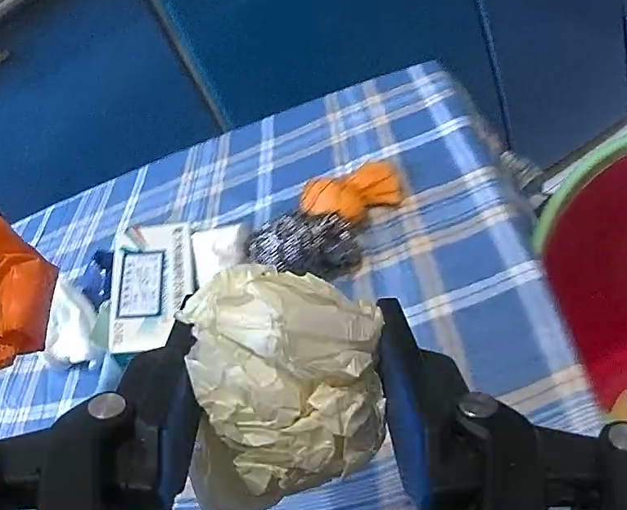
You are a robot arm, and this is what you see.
Q: distance from the spot at pixel (592, 364) to the spot at pixel (308, 363)?
(A) 0.212 metres
(B) 0.431 metres
(C) 0.877 metres
(D) 1.784 metres
A: B
Q: In terms of depth, which comes first from the camera: the spot at pixel (13, 273) or the spot at pixel (513, 248)?
(A) the spot at pixel (513, 248)
(B) the spot at pixel (13, 273)
A: B
Q: what depth is the spot at pixel (250, 485) at
(A) 0.020 metres
(B) 0.009 metres
(C) 0.098 metres
(D) 0.045 metres
A: C
